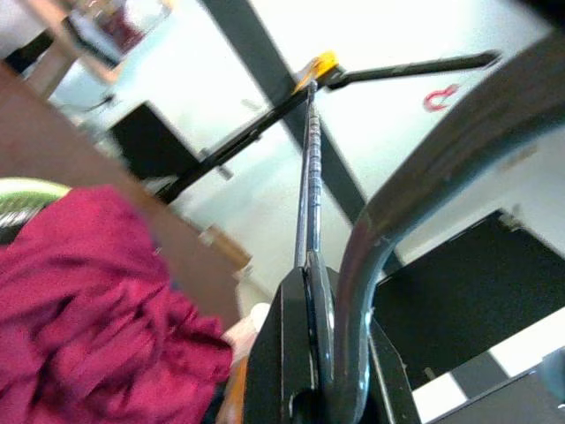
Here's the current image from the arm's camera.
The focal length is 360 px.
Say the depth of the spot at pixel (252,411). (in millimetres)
61
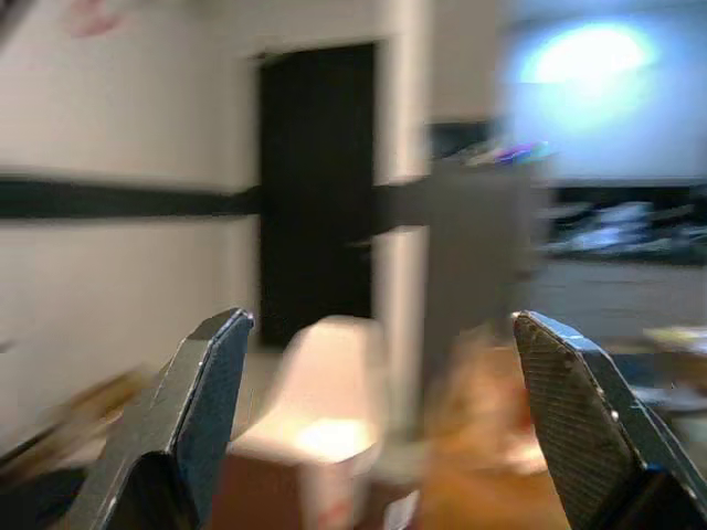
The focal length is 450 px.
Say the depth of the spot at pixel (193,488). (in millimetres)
71
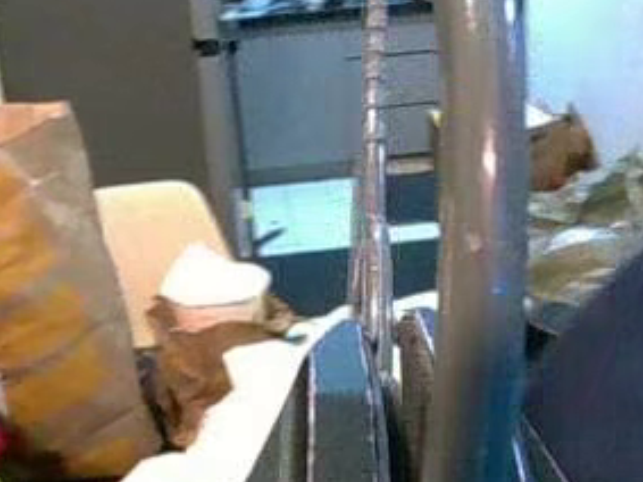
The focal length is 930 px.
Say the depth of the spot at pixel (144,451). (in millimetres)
772
